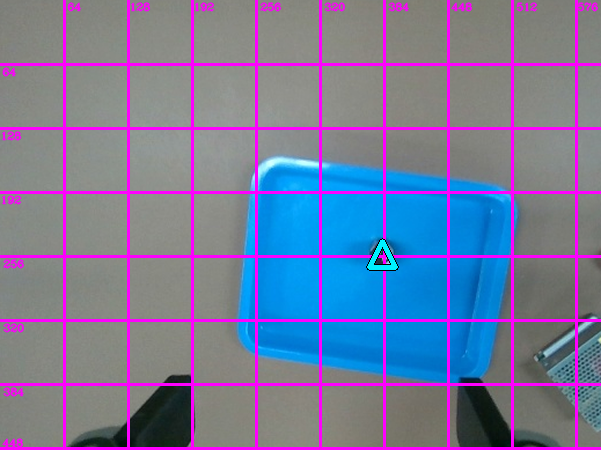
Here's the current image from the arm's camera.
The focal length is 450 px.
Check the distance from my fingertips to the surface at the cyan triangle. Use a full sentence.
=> From the end effector fingertips to the surface at the cyan triangle it is 38.7 cm.
